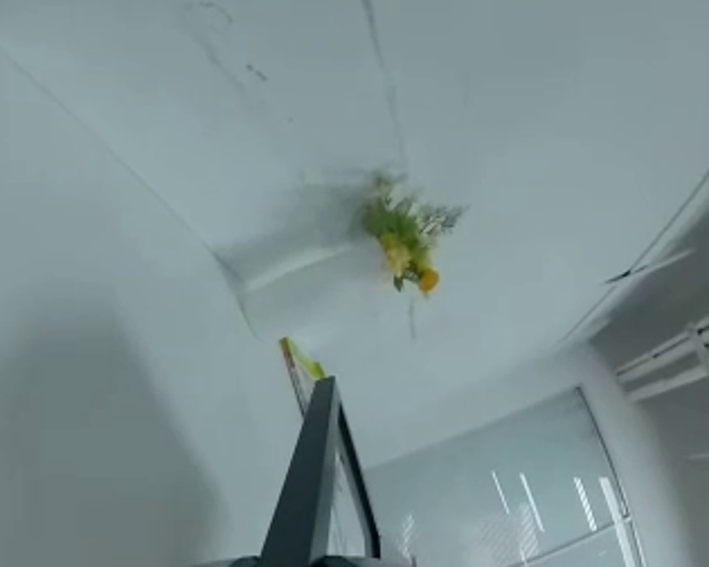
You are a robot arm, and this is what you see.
From the lens, the spot at x=363, y=199 is about 22.5 inches away.
From the lens, the spot at x=480, y=142 is about 22.5 inches away.
From the lens, the spot at x=223, y=192 is about 17.5 inches away.
From the lens, the spot at x=262, y=237 is about 21.3 inches away.
